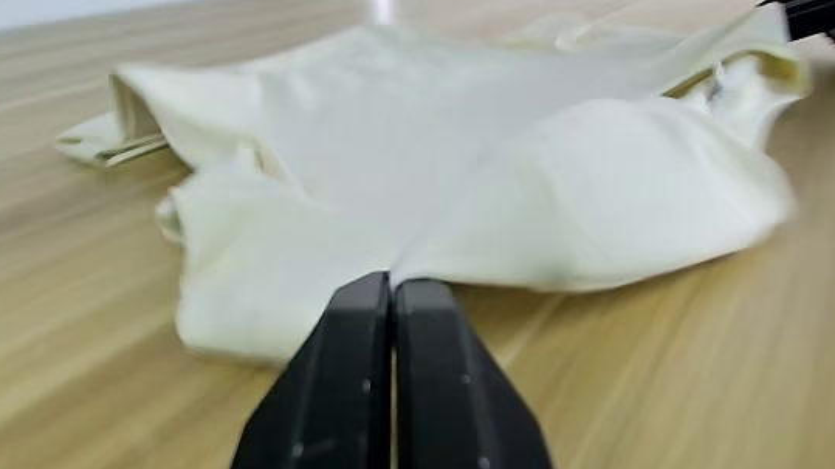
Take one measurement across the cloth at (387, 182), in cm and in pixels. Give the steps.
Actual size ≈ 26.5 cm
Edge pixels: (158, 219), (772, 120)
Apparent size = √((772 - 158)² + (219 - 120)²) = 622 px
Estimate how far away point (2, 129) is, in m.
0.301
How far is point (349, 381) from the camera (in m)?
0.064
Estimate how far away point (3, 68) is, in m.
0.431
